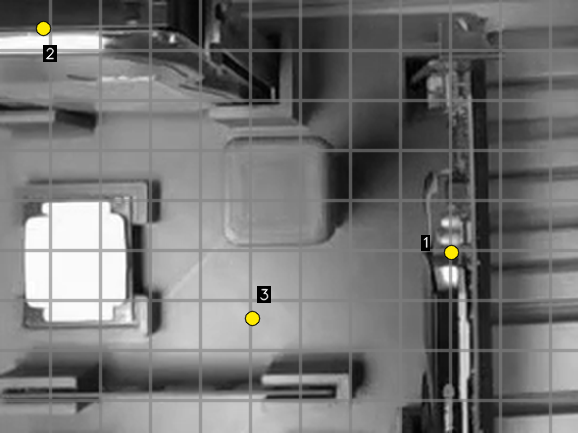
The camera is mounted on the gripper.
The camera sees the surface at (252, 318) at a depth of 14.6 in.
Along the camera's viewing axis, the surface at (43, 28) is 8.9 in out.
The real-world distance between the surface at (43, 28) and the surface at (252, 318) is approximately 7.1 in.
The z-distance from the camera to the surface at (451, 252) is 11.4 in.
